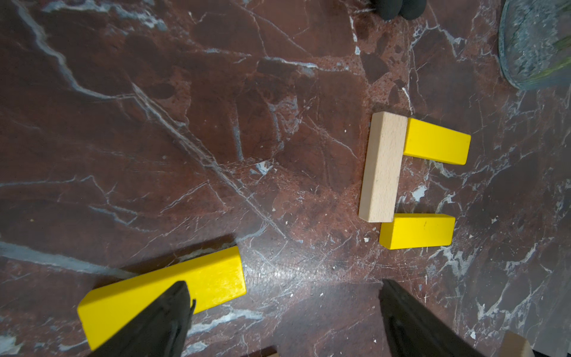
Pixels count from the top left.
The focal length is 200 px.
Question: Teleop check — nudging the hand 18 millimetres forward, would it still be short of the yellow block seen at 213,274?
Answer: Yes.

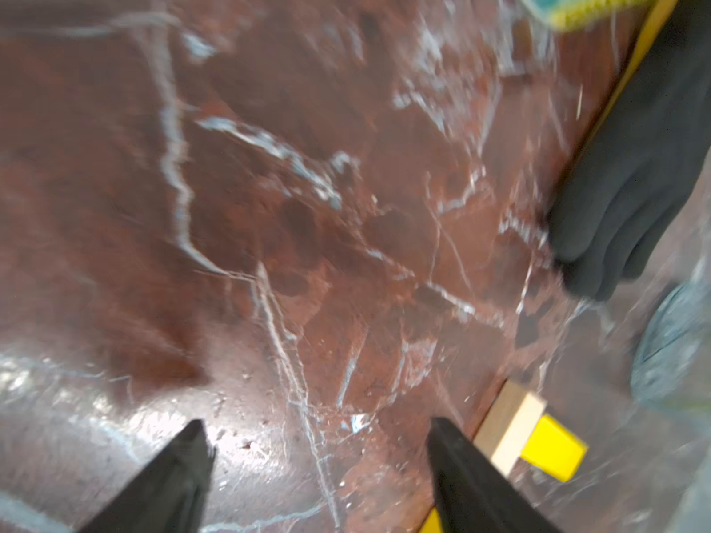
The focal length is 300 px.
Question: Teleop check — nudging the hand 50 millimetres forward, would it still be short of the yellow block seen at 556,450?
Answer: Yes.

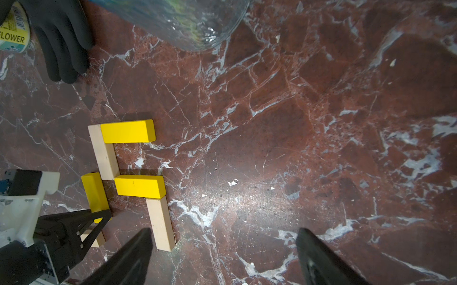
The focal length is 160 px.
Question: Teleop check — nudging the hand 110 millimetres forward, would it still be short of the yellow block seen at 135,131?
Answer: Yes.

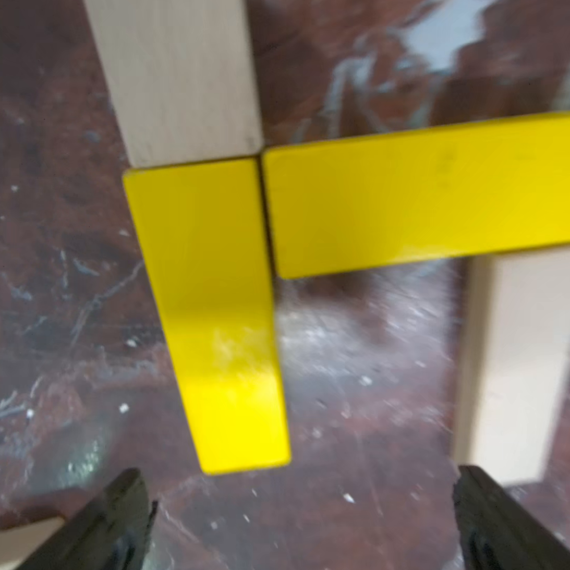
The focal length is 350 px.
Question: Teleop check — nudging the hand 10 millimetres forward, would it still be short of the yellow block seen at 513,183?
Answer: Yes.

